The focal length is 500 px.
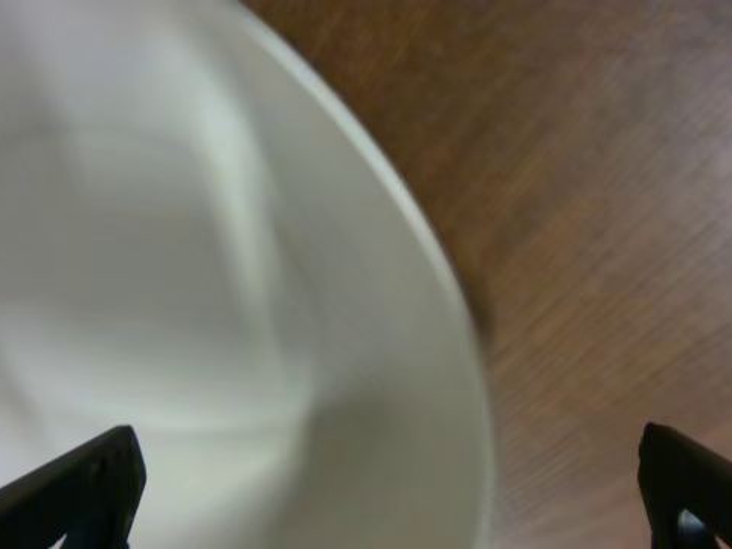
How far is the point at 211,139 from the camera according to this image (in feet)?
0.392

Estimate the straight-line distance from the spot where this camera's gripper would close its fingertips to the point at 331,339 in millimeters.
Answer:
47

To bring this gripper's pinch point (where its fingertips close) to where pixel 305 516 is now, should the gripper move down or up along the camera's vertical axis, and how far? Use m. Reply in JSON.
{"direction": "down", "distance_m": 0.048}

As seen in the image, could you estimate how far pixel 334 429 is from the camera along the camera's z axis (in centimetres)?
15.1

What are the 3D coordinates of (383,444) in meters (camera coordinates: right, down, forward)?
(0.005, 0.052, 0.150)

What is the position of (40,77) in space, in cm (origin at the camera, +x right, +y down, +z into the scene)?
(-7.9, -4.8, 12.1)

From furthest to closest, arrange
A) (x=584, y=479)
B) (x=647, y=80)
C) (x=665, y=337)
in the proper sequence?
(x=584, y=479) → (x=665, y=337) → (x=647, y=80)

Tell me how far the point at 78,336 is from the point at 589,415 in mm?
152

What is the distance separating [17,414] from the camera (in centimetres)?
17.3

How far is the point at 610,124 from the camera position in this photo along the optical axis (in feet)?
0.336

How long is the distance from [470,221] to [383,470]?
8.5 centimetres

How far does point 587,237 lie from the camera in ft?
0.371

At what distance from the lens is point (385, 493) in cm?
15.9

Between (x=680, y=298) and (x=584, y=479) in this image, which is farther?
(x=584, y=479)

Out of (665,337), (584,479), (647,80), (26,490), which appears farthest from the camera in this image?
(584,479)

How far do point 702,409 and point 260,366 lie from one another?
0.397ft

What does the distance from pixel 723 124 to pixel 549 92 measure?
36mm

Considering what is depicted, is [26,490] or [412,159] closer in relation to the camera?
[26,490]

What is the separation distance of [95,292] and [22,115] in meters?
0.050

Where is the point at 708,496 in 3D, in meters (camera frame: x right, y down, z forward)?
(0.049, 0.032, 0.069)

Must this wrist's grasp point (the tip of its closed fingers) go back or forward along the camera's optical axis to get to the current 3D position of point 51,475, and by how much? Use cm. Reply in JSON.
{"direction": "back", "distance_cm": 1.9}

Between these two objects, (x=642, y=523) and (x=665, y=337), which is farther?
(x=642, y=523)

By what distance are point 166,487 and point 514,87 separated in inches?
6.65

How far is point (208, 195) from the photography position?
0.126 metres

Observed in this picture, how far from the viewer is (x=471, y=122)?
0.353 ft

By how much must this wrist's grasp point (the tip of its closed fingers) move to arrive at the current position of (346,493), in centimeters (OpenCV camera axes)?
(-0.9, 3.7, 6.7)

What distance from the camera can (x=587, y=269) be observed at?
0.382 feet
